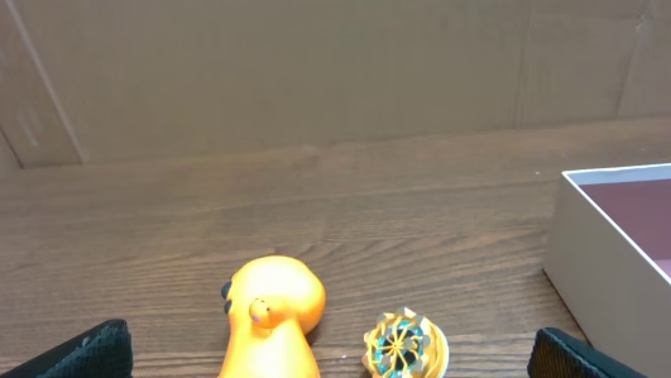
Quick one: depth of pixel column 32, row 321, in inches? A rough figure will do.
Approx. 14 in.
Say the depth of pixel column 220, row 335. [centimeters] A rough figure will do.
Approx. 31 cm.
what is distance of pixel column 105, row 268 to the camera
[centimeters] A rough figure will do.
Approx. 40 cm.
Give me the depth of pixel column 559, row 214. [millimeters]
Approx. 304 mm.
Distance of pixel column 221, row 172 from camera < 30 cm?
No.
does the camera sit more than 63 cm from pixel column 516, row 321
No.
